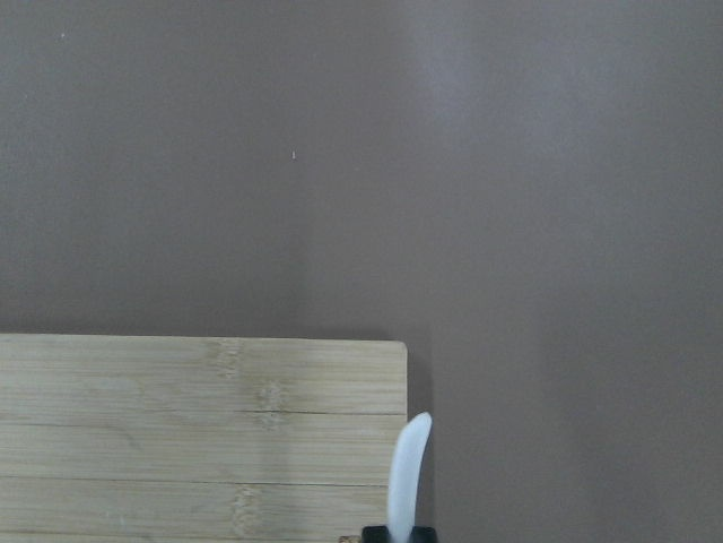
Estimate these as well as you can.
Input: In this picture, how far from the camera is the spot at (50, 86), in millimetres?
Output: 307 mm.
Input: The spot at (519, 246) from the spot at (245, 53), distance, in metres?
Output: 0.20 m.
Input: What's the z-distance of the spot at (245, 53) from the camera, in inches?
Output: 12 in.
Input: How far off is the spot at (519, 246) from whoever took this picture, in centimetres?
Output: 28 cm.
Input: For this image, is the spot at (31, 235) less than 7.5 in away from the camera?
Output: No.
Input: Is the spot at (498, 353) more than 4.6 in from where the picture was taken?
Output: Yes.
